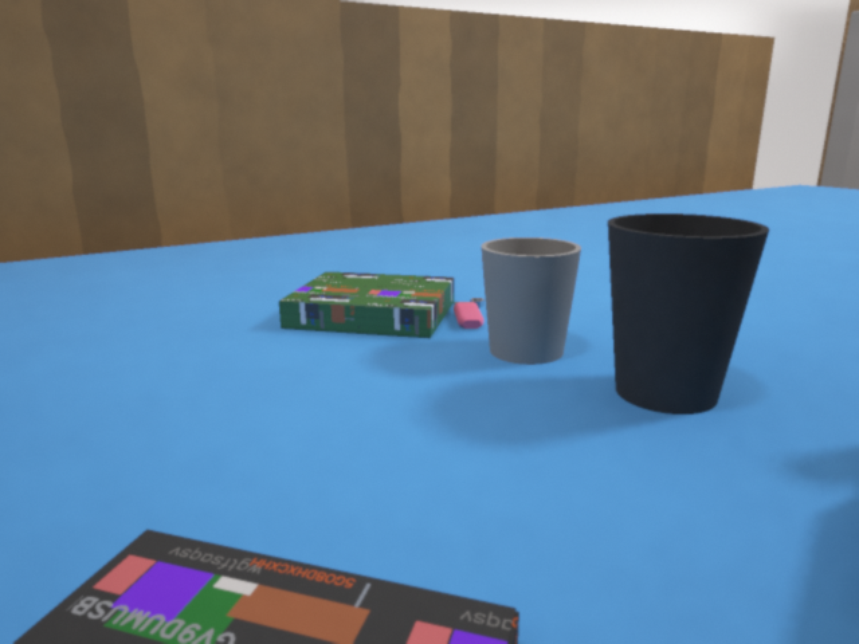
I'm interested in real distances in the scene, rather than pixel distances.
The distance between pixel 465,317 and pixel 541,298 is 8.5cm.
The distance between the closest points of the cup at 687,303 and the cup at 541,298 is 2.7cm.
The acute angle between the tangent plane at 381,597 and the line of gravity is 90°.
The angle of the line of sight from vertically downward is 72°.
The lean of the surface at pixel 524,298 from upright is 6°.
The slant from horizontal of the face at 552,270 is 85°.
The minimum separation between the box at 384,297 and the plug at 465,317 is 0.4cm.
